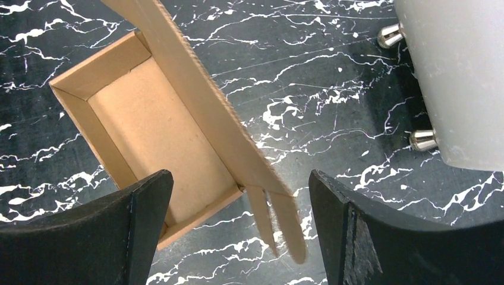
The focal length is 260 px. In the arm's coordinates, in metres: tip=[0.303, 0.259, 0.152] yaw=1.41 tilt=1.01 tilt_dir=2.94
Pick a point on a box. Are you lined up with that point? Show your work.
Box: at (141, 97)
Going straight down, the gripper lands at: (236, 177)
Error right in the picture ≈ -0.105 m
Error up in the picture ≈ 0.088 m
Picture right, in the arm's axes = (cos(yaw), sin(yaw)) = (cos(1.41), sin(1.41)) = (0.160, 0.987)
Picture up, in the arm's axes = (-sin(yaw), cos(yaw)) = (-0.987, 0.160)
Move = error right × picture right + error up × picture up = -0.105 × (0.160, 0.987) + 0.088 × (-0.987, 0.160) = (-0.104, -0.090) m
Target = tip + move = (0.303, 0.259) + (-0.104, -0.090) = (0.199, 0.169) m
Distance to move = √((-0.104)² + (-0.090)²) = 0.138 m
Lined up (within 0.02 m)? 0.138 ≥ 0.02, so no
